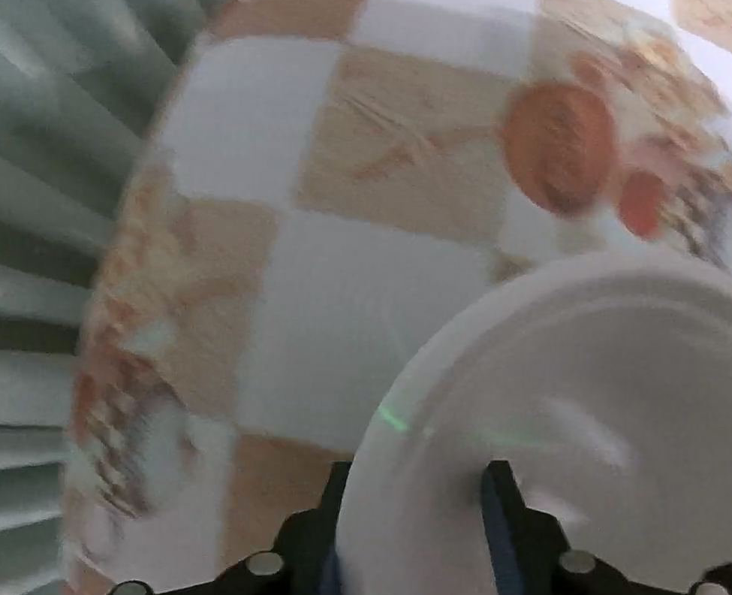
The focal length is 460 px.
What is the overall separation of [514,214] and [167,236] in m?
0.13

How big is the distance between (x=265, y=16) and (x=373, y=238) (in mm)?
131

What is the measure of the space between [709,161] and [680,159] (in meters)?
0.02

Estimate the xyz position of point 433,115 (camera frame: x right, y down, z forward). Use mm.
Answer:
(24, -70, 165)

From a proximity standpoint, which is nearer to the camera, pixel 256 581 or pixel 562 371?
pixel 256 581

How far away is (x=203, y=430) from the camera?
15.0 centimetres

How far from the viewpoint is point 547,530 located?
0.276ft

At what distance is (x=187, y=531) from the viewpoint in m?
0.14

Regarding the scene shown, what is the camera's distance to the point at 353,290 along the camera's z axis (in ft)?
0.51

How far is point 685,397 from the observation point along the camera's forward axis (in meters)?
0.11

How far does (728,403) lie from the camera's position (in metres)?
0.10

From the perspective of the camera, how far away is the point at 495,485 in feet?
0.34

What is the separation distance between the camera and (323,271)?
0.16 meters

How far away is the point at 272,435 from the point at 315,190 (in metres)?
0.09

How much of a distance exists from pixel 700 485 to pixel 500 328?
9.5 centimetres

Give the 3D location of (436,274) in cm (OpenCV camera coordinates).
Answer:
(2.3, -0.8, 15.1)

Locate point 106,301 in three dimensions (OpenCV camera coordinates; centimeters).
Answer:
(-10.6, -0.1, 16.8)

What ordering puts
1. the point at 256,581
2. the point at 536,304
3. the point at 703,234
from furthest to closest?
the point at 703,234 → the point at 536,304 → the point at 256,581

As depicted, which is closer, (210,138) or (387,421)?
(387,421)

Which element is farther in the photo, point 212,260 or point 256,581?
point 212,260

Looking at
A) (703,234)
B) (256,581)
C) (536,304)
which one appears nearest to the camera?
(256,581)

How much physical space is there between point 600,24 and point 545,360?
16.5 centimetres

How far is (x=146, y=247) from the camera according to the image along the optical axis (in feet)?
0.56
